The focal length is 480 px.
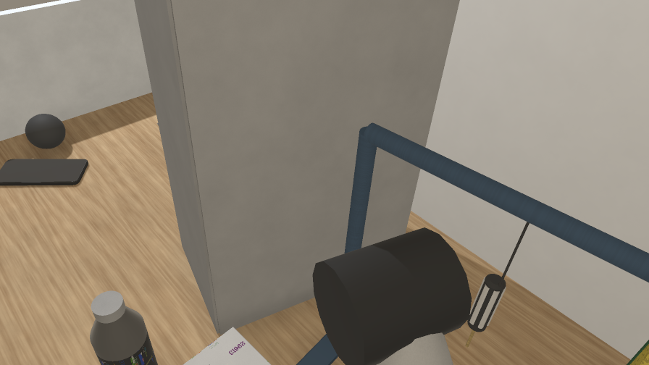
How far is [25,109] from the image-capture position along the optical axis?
97.3cm

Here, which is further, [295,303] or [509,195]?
[295,303]

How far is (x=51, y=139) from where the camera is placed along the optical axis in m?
0.889

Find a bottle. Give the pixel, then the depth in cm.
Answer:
[119, 332], 48.8 cm

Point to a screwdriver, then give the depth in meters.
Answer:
[485,304], 0.429 meters

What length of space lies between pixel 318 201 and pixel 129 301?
31.6 cm

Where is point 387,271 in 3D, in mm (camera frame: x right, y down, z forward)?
(30, 43, 229)

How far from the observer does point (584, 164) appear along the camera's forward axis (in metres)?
0.869

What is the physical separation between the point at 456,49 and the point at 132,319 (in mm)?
780

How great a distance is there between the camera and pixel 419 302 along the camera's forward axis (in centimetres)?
22.7

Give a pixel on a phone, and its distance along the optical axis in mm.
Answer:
(43, 171), 855 mm

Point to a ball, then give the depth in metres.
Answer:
[45,131], 0.879 metres

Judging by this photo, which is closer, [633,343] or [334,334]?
[334,334]

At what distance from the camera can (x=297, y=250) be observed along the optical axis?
0.604 meters

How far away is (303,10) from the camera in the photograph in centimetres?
41.1

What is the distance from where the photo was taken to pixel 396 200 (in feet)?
2.110

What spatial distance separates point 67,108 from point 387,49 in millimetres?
828

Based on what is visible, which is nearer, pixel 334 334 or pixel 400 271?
pixel 400 271

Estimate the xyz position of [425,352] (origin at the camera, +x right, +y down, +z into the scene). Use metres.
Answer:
(0.049, 0.083, 0.233)

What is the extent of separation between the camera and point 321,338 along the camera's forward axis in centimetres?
62.6

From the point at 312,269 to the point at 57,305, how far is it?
0.353 meters
